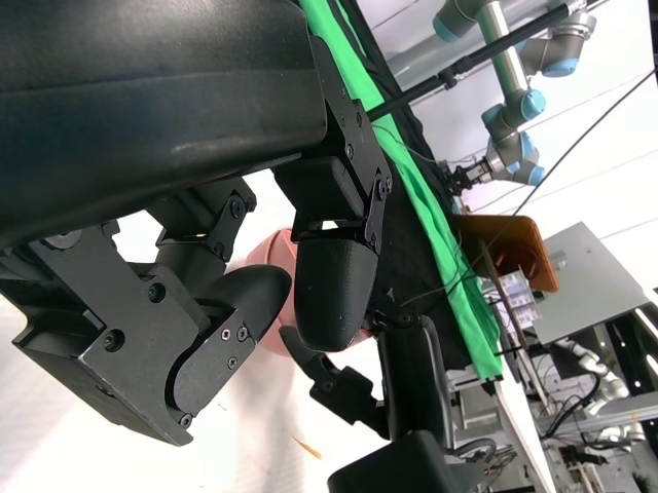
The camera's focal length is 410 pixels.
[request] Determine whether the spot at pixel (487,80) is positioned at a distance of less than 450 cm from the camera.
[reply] Yes
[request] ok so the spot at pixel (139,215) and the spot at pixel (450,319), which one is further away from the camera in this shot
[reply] The spot at pixel (450,319)
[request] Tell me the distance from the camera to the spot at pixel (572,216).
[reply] 204.1 cm
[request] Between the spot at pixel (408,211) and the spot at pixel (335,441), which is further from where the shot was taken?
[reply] The spot at pixel (408,211)
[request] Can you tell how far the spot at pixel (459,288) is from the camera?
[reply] 103.2 cm
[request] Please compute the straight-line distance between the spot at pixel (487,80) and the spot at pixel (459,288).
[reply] 121.5 cm
